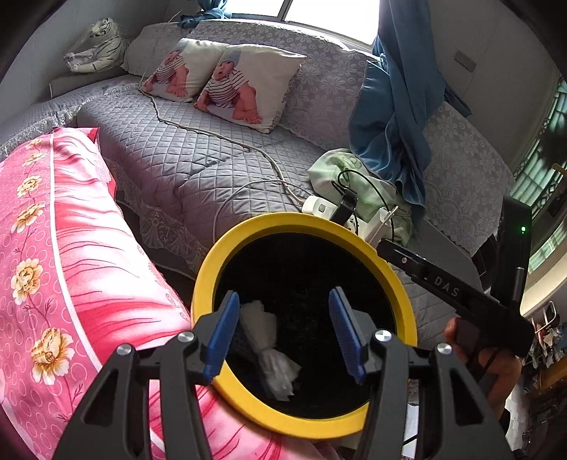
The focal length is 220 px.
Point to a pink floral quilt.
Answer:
[46,248]

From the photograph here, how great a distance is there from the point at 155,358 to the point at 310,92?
37.28 inches

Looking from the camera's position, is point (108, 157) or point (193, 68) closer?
point (108, 157)

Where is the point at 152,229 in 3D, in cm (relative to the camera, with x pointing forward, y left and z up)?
(48.8, 33.9, 3.0)

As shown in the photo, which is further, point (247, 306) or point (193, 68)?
point (193, 68)

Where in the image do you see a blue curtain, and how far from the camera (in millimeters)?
(397, 117), 571 millimeters

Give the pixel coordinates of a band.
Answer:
(271, 354)

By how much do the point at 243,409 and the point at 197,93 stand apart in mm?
1110

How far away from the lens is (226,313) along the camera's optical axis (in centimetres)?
10.0

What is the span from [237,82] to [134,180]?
0.536m

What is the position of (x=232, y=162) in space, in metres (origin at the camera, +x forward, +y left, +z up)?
(0.523, 0.131, 0.201)

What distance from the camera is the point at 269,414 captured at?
12.9cm

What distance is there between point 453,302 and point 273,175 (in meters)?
0.487

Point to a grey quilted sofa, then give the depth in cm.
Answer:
(184, 166), 45.2 cm

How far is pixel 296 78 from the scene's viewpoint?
0.727 metres

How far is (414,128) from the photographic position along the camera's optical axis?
1.829 ft

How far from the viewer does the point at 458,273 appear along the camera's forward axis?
58.0cm

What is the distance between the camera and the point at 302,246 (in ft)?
1.013

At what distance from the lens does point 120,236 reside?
0.686 ft

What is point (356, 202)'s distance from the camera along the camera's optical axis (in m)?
0.416
